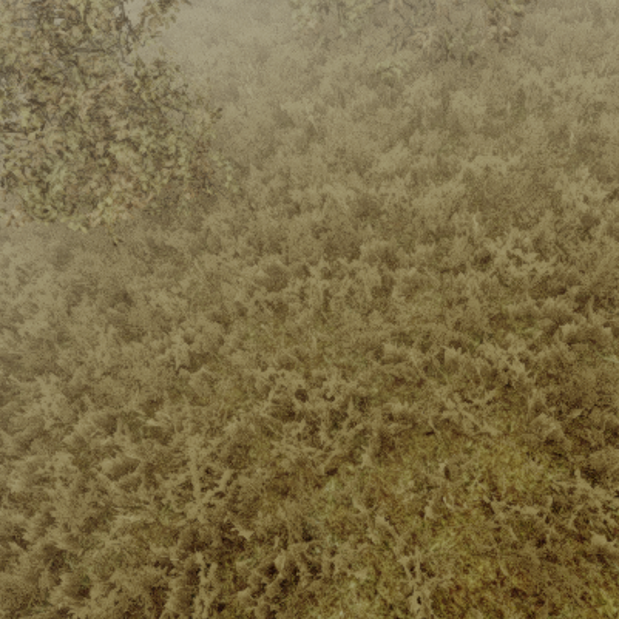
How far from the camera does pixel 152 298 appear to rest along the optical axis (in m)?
6.29

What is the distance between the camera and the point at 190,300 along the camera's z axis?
6353mm

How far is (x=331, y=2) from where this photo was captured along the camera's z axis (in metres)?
7.63

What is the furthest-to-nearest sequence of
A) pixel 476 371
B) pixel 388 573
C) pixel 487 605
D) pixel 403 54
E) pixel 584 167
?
pixel 403 54
pixel 584 167
pixel 476 371
pixel 388 573
pixel 487 605

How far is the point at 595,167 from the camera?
19.1 ft

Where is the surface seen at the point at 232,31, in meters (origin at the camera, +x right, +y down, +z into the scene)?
(-1.46, -5.23, 9.03)

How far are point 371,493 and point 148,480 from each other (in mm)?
2295

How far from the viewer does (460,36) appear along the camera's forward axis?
7.50m

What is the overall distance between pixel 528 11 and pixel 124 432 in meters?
8.81

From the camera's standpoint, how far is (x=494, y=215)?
237 inches

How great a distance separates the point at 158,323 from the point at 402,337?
2.89 m

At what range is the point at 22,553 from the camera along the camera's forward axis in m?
4.63

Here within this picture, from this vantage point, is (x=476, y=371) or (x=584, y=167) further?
(x=584, y=167)

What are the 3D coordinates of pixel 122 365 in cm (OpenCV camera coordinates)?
(-221, 65, 583)

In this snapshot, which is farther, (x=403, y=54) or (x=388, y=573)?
(x=403, y=54)

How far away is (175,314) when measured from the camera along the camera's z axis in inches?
231

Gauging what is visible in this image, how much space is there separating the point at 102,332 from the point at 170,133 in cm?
247

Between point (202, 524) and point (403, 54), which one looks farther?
point (403, 54)

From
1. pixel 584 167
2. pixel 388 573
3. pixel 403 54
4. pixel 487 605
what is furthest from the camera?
pixel 403 54

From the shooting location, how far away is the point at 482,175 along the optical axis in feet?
19.0

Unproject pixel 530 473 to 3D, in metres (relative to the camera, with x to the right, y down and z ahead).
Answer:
(1.93, 1.43, 4.45)

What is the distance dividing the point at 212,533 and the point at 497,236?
165 inches

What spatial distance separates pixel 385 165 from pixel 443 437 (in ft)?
10.9
